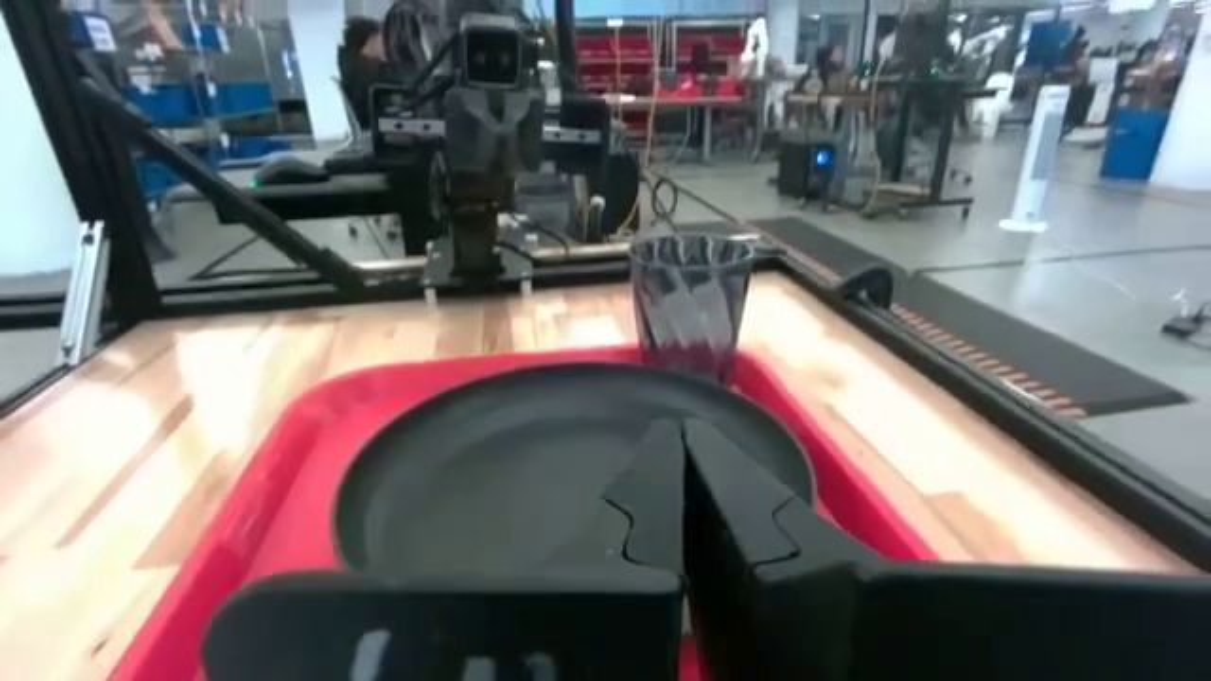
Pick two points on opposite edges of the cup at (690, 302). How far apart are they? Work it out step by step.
Actual span ≈ 8.0 cm
Edges: (633, 290), (742, 314)
Apparent span = √((742 - 633)² + (314 - 290)²) = 112 px
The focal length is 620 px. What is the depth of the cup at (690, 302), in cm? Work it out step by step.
Distance = focal length · actual span / apparent span = 620 · 8.0 / 112 = 44.3 cm
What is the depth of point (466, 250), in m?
0.68
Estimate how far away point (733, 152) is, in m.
4.63
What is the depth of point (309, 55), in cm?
408.7
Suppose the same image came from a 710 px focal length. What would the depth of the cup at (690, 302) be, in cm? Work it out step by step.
Distance = focal length · actual span / apparent span = 710 · 8.0 / 112 = 50.7 cm
